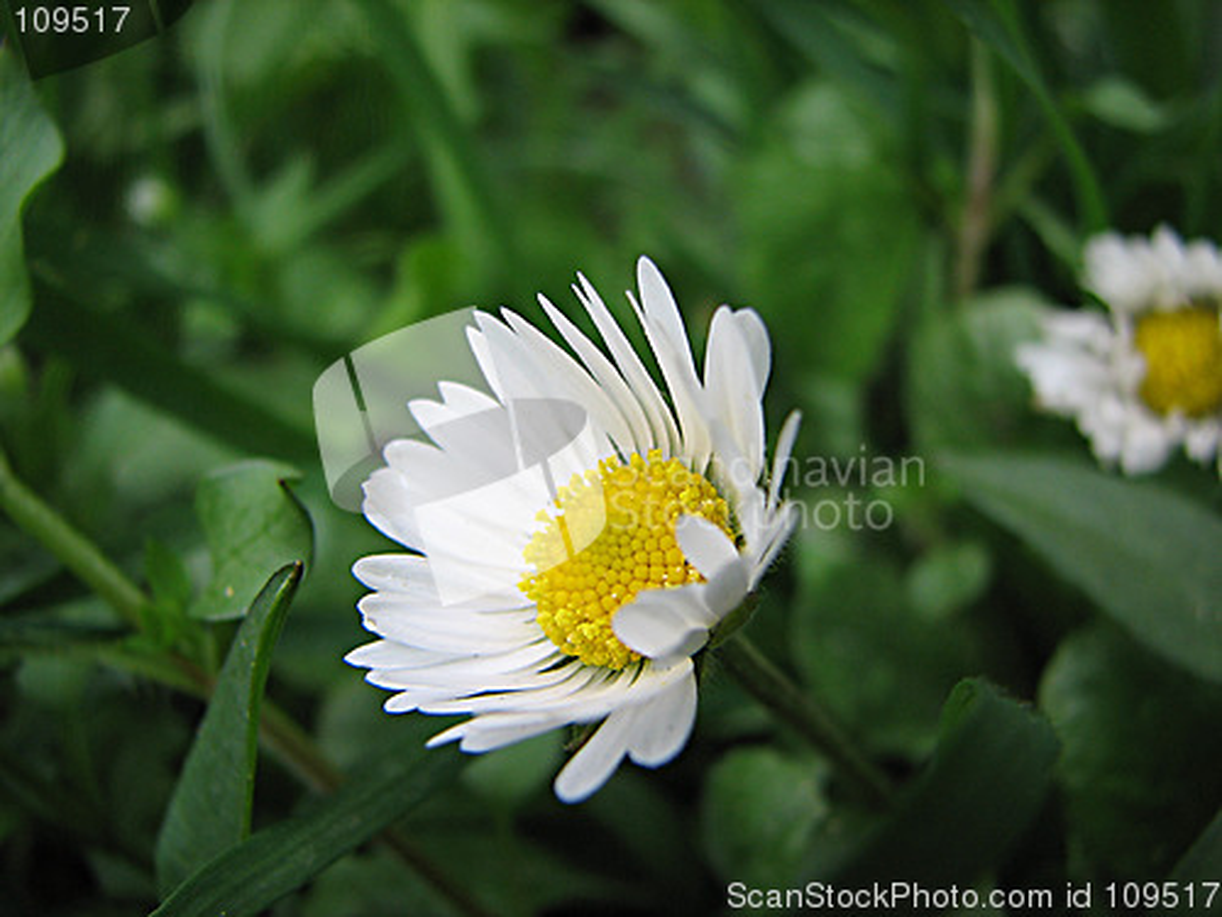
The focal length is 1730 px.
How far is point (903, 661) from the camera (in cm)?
8.8
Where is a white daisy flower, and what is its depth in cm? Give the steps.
Position in the image: (582, 544)
Opposite edges: (436, 744), (719, 309)
Size in the image = sqrt((719 - 436)**2 + (744 - 309)**2) = 519 px
True size ~ 2.0 cm
Distance from the camera = focal length * true size / size in the image = 1730 * 2.0 / 519 = 6.7 cm
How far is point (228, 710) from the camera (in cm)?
6.4
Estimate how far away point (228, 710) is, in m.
0.06
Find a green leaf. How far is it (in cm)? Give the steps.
Position in the image: (226, 744)
Opposite edges: (169, 888), (284, 568)
Size in the image = sqrt((284 - 169)**2 + (888 - 568)**2) = 340 px
True size ~ 1.3 cm
Distance from the camera = focal length * true size / size in the image = 1730 * 1.3 / 340 = 6.6 cm
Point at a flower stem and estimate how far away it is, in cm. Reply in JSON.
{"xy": [802, 715], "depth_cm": 6.8}
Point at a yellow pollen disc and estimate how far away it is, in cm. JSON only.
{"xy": [612, 548], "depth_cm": 6.6}
